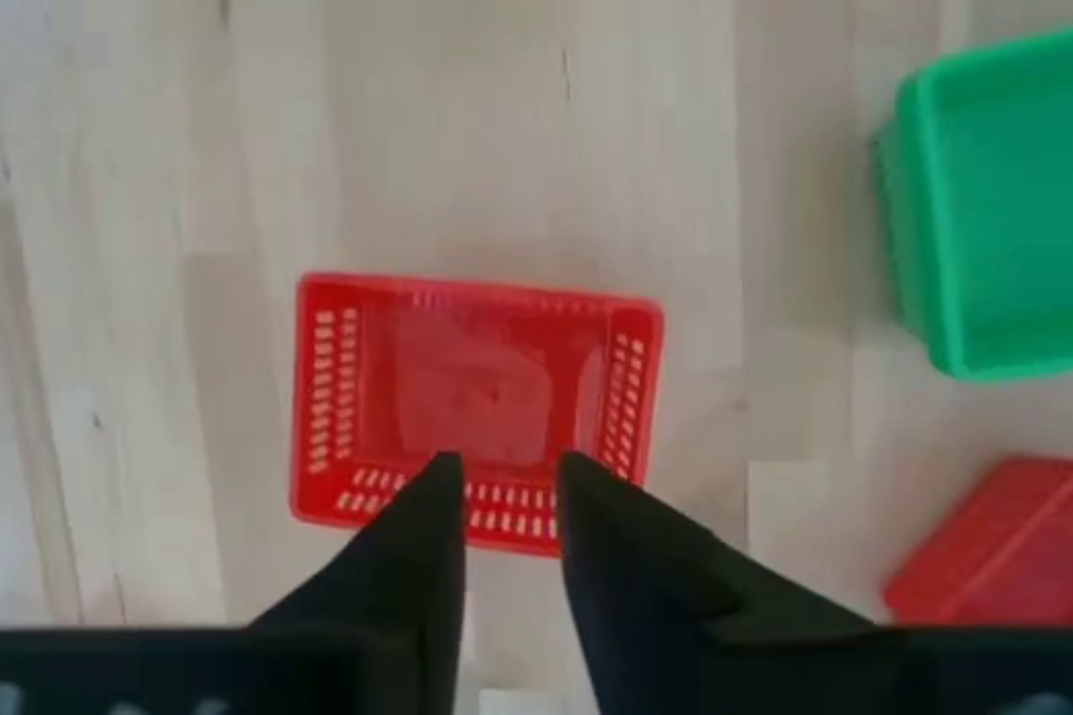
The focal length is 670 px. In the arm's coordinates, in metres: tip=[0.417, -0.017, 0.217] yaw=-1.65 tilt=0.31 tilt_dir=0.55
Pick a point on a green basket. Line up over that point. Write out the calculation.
Green basket: at (991, 140)
Going straight down, the gripper lands at: (549, 361)
Gap right in the picture ≈ 0.178 m
Gap up in the picture ≈ 0.095 m
Picture right, in the arm's axes = (cos(yaw), sin(yaw)) = (cos(-1.65), sin(-1.65)) = (-0.079, -0.997)
Picture up, in the arm's axes = (-sin(yaw), cos(yaw)) = (0.997, -0.079)
Move = gap right × picture right + gap up × picture up = 0.178 × (-0.079, -0.997) + 0.095 × (0.997, -0.079) = (0.081, -0.185) m
New position = tip + move = (0.417, -0.017) + (0.081, -0.185) = (0.498, -0.202) m
Length of the move = √(0.081² + (-0.185)²) = 0.202 m
Already lined up (within 0.02 m)? 0.202 ≥ 0.02, so no
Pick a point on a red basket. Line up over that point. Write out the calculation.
Red basket: at (498, 372)
Going straight down, the gripper lands at: (549, 361)
Gap right in the picture ≈ -0.025 m
Gap up in the picture ≈ -0.006 m
Picture right, in the arm's axes = (cos(yaw), sin(yaw)) = (cos(-1.65), sin(-1.65)) = (-0.079, -0.997)
Picture up, in the arm's axes = (-sin(yaw), cos(yaw)) = (0.997, -0.079)
Move = gap right × picture right + gap up × picture up = -0.025 × (-0.079, -0.997) + (-0.006) × (0.997, -0.079) = (-0.004, 0.025) m
New position = tip + move = (0.417, -0.017) + (-0.004, 0.025) = (0.413, 0.008) m
Length of the move = √((-0.004)² + 0.025²) = 0.025 m
Already lined up (within 0.02 m)? 0.025 ≥ 0.02, so no
